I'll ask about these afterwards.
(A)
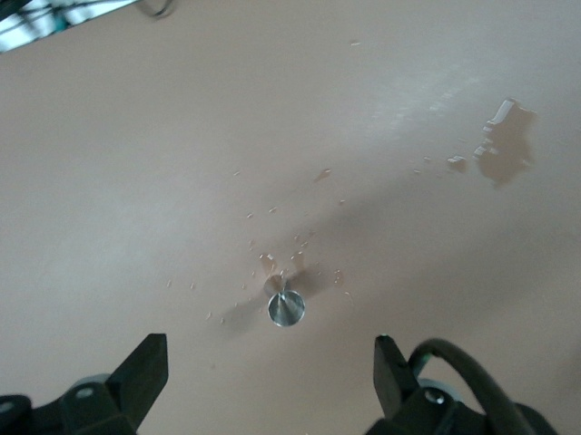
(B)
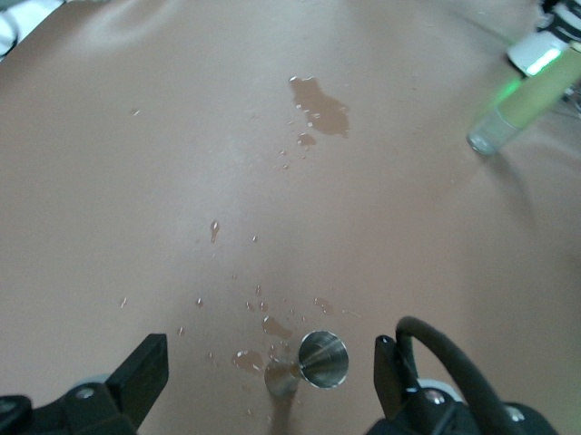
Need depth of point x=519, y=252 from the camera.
632 millimeters.
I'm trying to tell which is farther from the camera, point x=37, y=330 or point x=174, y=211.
Point x=174, y=211.
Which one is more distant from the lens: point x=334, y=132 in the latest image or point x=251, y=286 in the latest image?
Point x=334, y=132 in the latest image.
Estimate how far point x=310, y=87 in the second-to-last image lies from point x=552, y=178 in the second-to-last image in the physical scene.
464 millimeters.
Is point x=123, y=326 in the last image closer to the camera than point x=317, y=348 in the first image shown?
Yes.
